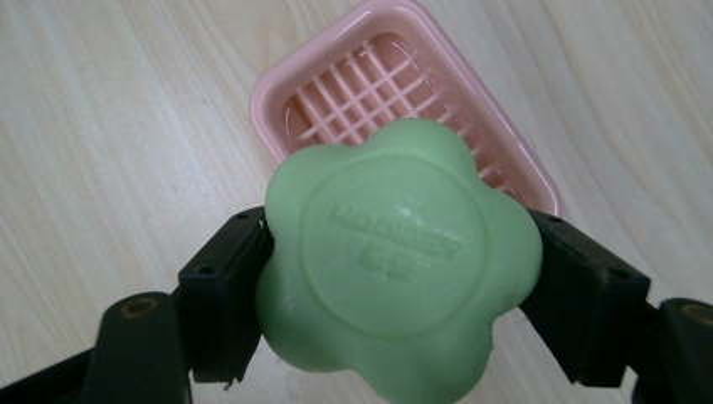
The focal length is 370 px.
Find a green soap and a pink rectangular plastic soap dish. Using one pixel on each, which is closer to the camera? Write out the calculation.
Green soap: at (407, 256), depth ≈ 6.5 cm
Pink rectangular plastic soap dish: at (379, 71), depth ≈ 16.4 cm
Comparison: 6.5 < 16.4
Closer: green soap
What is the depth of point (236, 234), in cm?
7.7
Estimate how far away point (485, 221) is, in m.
0.066
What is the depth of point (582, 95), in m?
0.171
